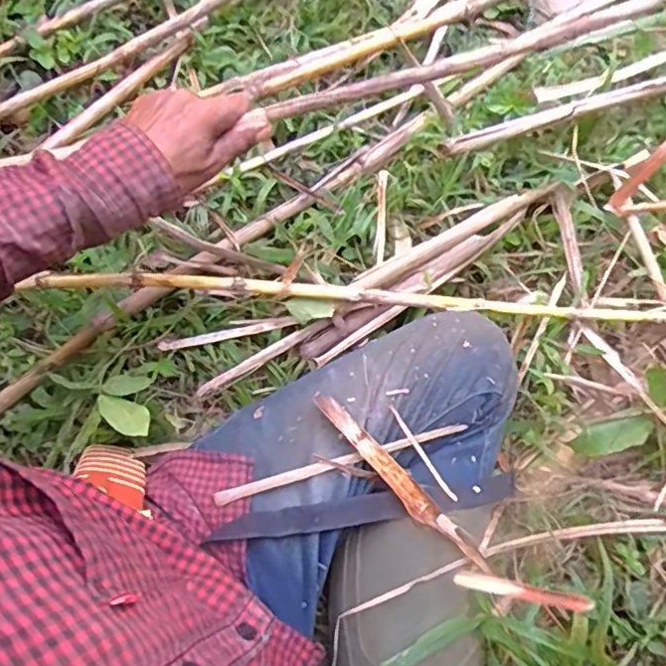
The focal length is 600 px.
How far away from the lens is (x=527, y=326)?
62.3cm

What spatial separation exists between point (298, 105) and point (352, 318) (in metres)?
0.231

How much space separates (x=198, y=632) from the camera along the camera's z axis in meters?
0.312

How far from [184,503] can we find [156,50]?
49.1cm

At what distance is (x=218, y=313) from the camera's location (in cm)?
61.9

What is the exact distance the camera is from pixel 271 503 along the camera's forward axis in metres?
0.524

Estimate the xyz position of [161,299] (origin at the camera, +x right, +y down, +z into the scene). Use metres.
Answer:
(-0.179, -0.035, 0.628)

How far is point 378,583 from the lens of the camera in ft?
1.770

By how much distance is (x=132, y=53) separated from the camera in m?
0.659

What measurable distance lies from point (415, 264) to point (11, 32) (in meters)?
0.503

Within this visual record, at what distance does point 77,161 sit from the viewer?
0.419 m

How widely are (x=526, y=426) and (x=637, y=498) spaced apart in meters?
0.136

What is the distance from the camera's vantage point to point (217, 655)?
309mm

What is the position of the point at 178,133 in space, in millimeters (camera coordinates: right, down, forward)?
(-109, -141, 426)

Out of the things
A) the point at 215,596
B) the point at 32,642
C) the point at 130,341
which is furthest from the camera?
the point at 130,341

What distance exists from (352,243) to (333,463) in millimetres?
244

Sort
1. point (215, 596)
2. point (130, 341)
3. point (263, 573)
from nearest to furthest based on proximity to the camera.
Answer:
1. point (215, 596)
2. point (263, 573)
3. point (130, 341)

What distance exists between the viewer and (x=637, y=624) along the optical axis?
57.1 centimetres

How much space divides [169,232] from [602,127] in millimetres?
496

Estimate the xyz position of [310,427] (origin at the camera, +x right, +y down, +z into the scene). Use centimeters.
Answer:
(-2.0, 8.6, 54.8)

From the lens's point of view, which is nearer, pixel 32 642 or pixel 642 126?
pixel 32 642

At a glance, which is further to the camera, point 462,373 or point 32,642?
point 462,373

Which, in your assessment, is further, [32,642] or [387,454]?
[387,454]
